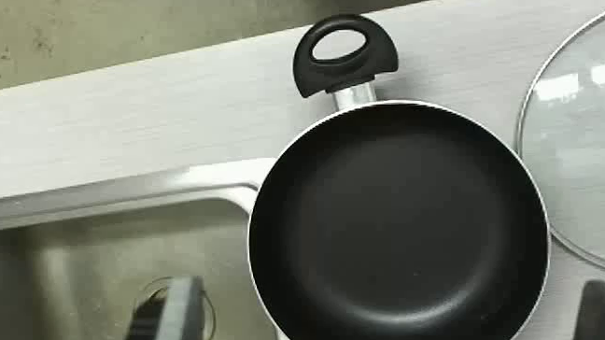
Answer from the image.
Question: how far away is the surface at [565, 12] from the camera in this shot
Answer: 625 mm

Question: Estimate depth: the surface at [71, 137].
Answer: 717 mm

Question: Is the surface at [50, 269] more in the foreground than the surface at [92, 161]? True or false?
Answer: False

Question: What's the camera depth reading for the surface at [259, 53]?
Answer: 673 mm

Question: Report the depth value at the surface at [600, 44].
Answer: 626 mm

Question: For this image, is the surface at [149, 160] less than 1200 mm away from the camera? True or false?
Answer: True

